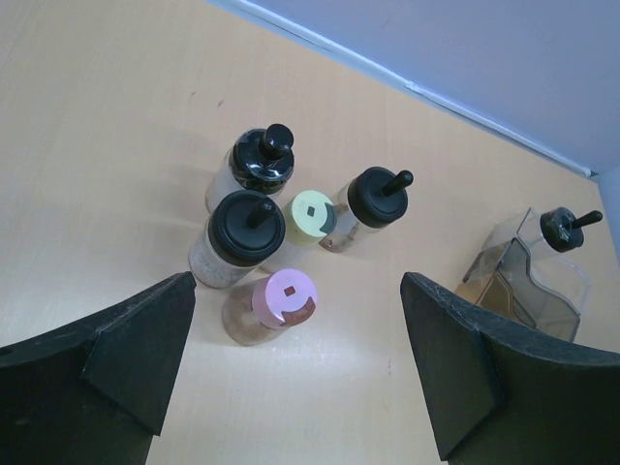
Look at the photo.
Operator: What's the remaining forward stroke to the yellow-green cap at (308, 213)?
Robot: Approx. 6.0 inches.
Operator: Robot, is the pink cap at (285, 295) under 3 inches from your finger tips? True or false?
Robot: false
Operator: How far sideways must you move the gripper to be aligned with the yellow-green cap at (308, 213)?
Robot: Around 0.1 inches to the right.
